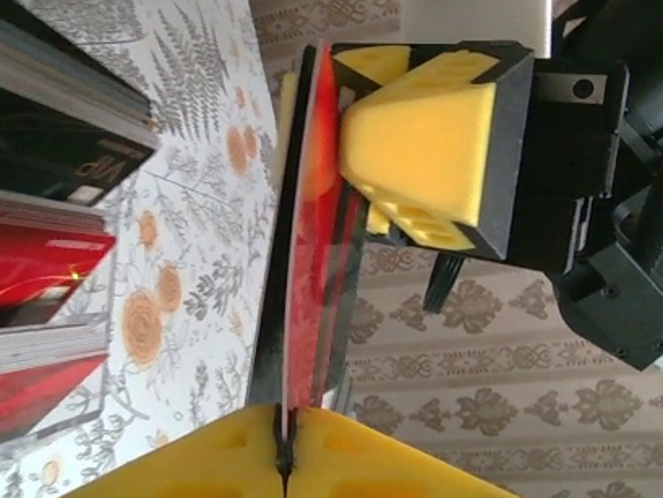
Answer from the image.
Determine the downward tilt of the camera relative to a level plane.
Approx. 12 degrees
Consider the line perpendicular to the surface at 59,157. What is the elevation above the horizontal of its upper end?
Approx. 28 degrees
